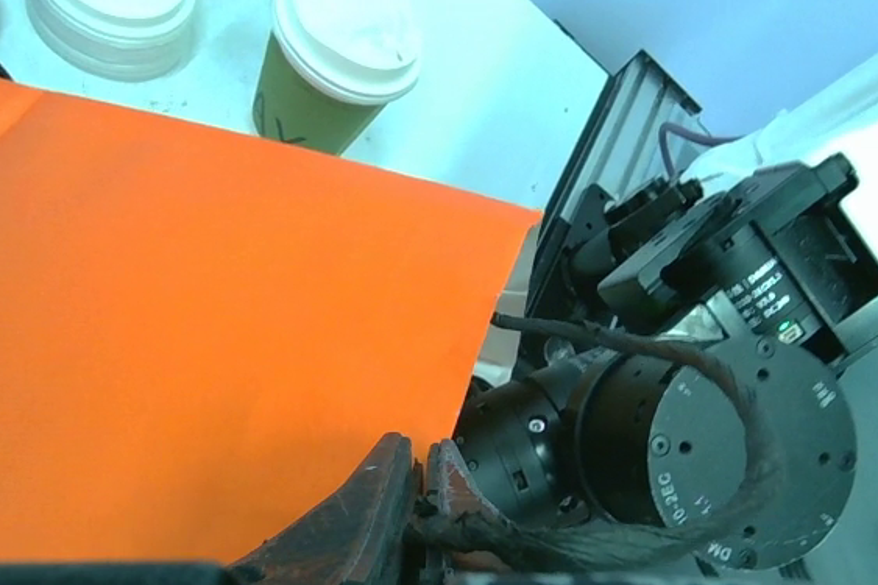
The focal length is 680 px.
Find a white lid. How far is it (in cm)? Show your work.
Pixel: (345, 30)
Opposite edges: (281, 47), (420, 47)
Apparent size = 420 − 281 = 139 px
True size ≈ 7.7 cm
Depth = focal length × true size ÷ apparent size = 680 × 7.7 ÷ 139 = 37.7 cm
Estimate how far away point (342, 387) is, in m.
0.192
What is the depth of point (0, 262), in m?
0.210
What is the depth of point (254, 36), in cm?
47.7
